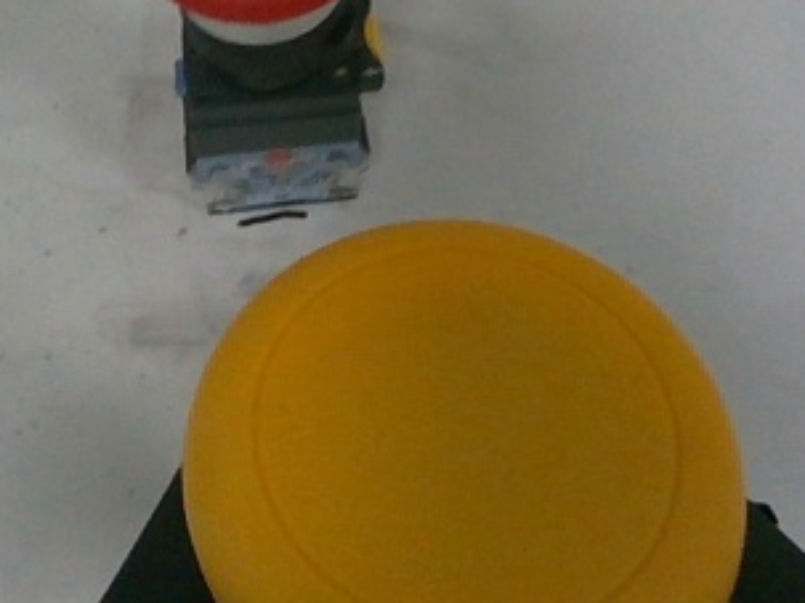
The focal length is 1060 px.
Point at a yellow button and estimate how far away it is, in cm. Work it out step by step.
Position in the image: (463, 482)
Edges: (187, 490), (742, 490)
Apparent span = 742 - 187 = 555 px
True span ~ 3.7 cm
Distance from the camera = focal length * true span / apparent span = 1060 * 3.7 / 555 = 7.1 cm
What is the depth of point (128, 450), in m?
0.201
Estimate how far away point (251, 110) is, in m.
0.192
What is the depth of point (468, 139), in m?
0.232
